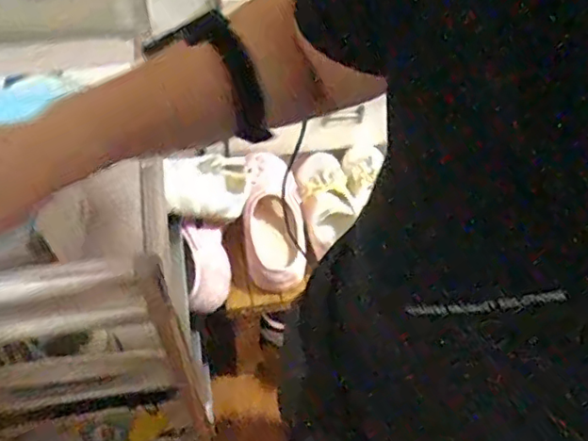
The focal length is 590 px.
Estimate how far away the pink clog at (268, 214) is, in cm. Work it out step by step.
Edges: (264, 152), (280, 292)
Actual size: about 24.5 cm
Apparent size = sqrt((280 - 264)^2 + (292 - 152)^2) = 141 px
Distance = focal length * actual size / apparent size = 590 * 24.5 / 141 = 102.5 cm
